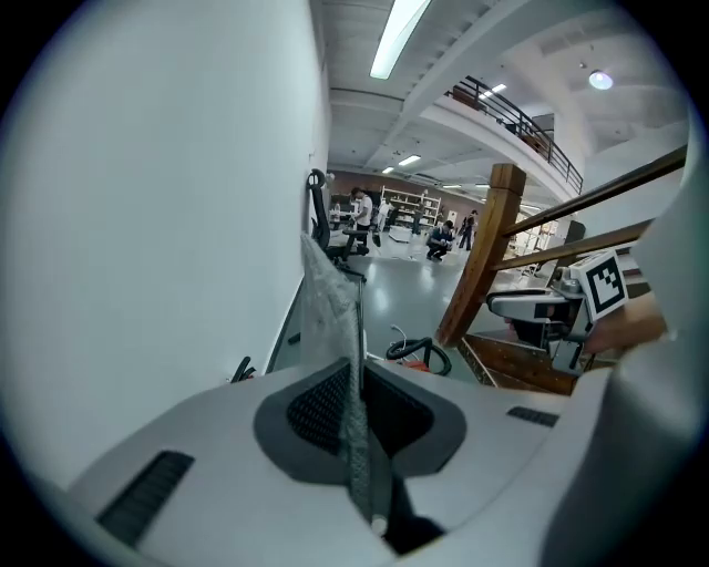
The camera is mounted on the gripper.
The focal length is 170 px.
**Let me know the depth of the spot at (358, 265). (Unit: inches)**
about 99 inches

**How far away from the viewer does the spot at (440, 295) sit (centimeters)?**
about 202 centimeters

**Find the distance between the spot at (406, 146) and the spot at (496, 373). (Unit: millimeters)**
about 4771 millimeters

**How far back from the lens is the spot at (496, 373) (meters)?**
about 0.78 meters

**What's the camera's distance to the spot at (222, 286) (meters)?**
about 0.43 meters

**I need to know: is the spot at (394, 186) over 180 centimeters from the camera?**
yes

